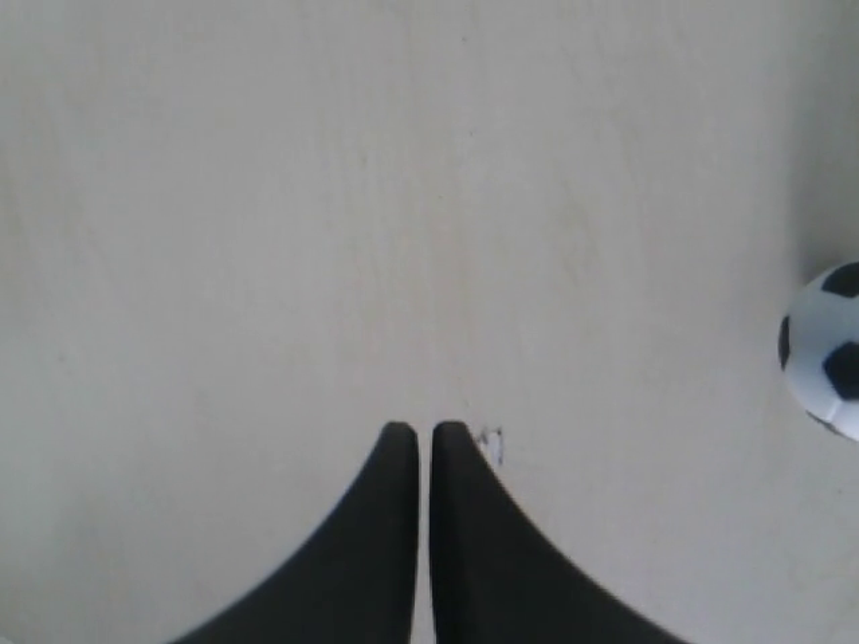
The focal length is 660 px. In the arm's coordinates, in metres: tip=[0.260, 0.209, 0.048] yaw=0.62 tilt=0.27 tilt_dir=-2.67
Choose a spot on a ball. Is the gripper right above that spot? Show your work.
Ball: pixel (819, 336)
Where the gripper would land: (476, 362)
Offset right in the picture ≈ 0.066 m
Offset up in the picture ≈ 0.025 m
Picture right, in the arm's axes = (cos(yaw), sin(yaw)) = (cos(0.62), sin(0.62)) = (0.814, 0.581)
Picture up, in the arm's axes = (-sin(yaw), cos(yaw)) = (-0.581, 0.814)
Move = offset right × picture right + offset up × picture up = 0.066 × (0.814, 0.581) + 0.025 × (-0.581, 0.814) = (0.039, 0.059) m
Target = tip + move = (0.260, 0.209) + (0.039, 0.059) = (0.299, 0.268) m
Distance to move = √(0.039² + 0.059²) = 0.071 m
Lined up (within 0.02 m)? 0.071 ≥ 0.02, so no
